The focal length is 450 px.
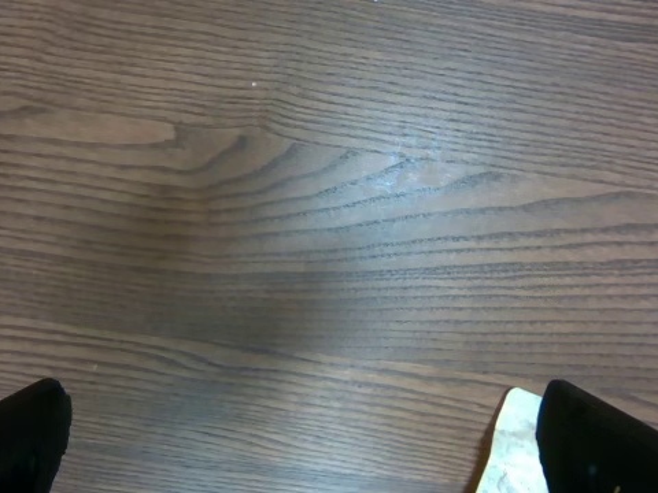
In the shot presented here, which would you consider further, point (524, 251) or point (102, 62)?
point (524, 251)

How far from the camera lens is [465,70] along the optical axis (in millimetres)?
257

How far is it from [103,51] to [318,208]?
14.9cm

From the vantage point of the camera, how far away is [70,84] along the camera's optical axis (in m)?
0.238

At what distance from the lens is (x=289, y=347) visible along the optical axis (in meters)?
0.262

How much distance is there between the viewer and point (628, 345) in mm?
281

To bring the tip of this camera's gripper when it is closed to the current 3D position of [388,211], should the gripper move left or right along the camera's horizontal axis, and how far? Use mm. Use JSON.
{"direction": "right", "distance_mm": 42}

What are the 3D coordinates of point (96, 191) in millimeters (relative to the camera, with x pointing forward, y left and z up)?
(244, 132, 32)

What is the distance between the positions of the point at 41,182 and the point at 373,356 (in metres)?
0.217

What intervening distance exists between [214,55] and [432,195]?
5.75 inches

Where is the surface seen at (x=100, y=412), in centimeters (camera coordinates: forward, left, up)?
(25.6, 13.7, -10.0)

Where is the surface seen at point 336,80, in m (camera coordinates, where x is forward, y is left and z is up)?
(0.251, -0.004, 0.093)

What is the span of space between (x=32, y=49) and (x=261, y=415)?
247 millimetres

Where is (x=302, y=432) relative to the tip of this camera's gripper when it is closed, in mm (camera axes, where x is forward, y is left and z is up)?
(173, 9, -78)

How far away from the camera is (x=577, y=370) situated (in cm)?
27.9

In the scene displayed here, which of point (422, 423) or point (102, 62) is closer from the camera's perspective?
point (102, 62)

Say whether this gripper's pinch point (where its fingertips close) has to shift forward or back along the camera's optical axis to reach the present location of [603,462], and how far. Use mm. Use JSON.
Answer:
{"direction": "back", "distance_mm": 18}

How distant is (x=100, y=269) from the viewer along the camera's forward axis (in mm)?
248

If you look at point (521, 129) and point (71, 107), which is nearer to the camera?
point (71, 107)

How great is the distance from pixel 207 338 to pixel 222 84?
0.480ft

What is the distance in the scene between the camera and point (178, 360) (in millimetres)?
257

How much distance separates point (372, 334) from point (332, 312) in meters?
0.027

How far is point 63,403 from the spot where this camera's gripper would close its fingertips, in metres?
0.048

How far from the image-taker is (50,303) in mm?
247

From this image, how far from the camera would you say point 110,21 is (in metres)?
0.237
